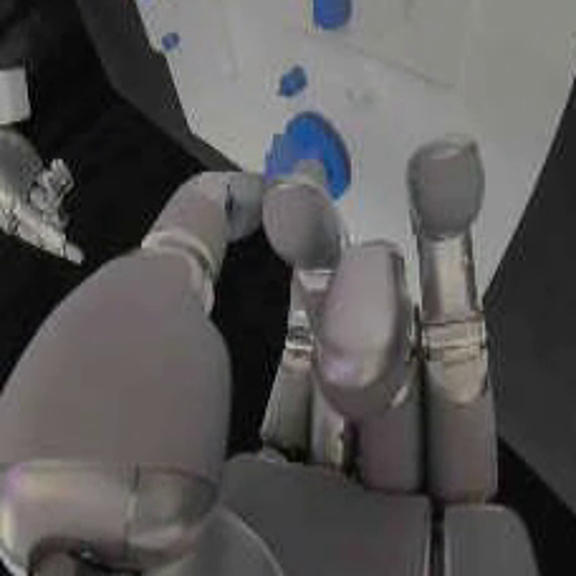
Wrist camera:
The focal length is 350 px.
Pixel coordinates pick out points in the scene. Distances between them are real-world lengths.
The spot at (x=425, y=64) and the spot at (x=203, y=74) sit about 246 mm from each other.
The direct distance between the spot at (x=511, y=208) and the spot at (x=205, y=54) works out to 274 mm.
Along the camera's viewing axis, the spot at (x=511, y=208) is 158 mm out.
The distance of the spot at (x=236, y=112) from the spot at (x=228, y=56) is about 59 mm.
The camera is separated from the spot at (x=236, y=112) by 318 mm.
